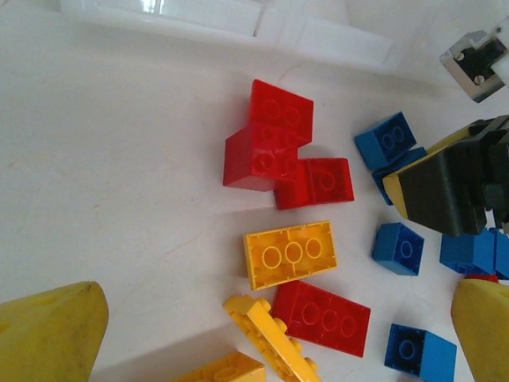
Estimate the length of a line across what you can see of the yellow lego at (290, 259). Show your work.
True size ≈ 3.2 cm
Edges: (285, 227), (294, 279)
Size in pixels = sqrt((294 - 285)^2 + (279 - 227)^2) = 53 px
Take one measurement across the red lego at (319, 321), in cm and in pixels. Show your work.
True size ≈ 3.1 cm
Edges: (313, 342), (330, 292)
Size in pixels = sqrt((330 - 313)^2 + (342 - 292)^2) = 53 px
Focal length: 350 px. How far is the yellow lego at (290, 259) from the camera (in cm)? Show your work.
Distance from the camera = focal length * true size / size in pixels = 350 * 3.2 / 53 = 21.1 cm
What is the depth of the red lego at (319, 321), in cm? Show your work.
Distance from the camera = focal length * true size / size in pixels = 350 * 3.1 / 53 = 20.5 cm
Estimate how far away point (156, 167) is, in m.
0.201
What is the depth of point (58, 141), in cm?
17.7
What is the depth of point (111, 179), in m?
0.187
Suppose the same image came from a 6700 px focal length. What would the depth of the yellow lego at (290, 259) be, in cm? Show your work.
Distance from the camera = focal length * true size / size in pixels = 6700 * 3.2 / 53 = 404.5 cm
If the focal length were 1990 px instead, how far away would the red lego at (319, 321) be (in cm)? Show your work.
Distance from the camera = focal length * true size / size in pixels = 1990 * 3.1 / 53 = 116.4 cm
